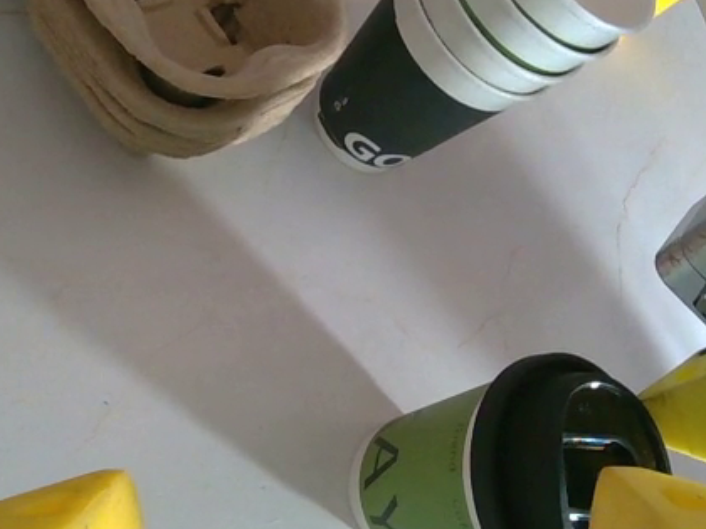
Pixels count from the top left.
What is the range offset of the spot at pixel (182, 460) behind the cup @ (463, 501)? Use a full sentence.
Subtracting the depth of the cup @ (463, 501) from that of the spot at pixel (182, 460) gives 0.048 meters.
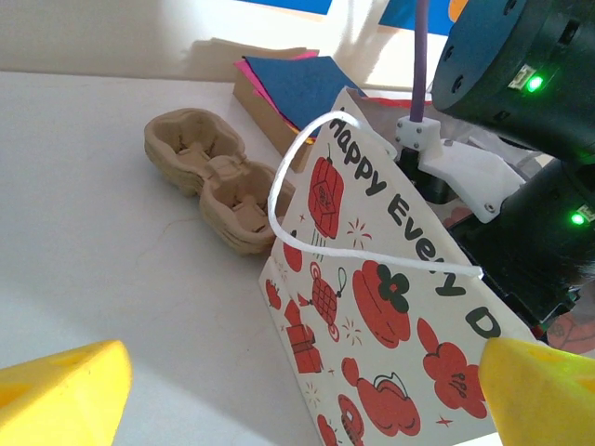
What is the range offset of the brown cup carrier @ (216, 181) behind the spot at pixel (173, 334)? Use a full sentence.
Subtracting the depth of the spot at pixel (173, 334) from that of the brown cup carrier @ (216, 181) gives 0.057 meters.
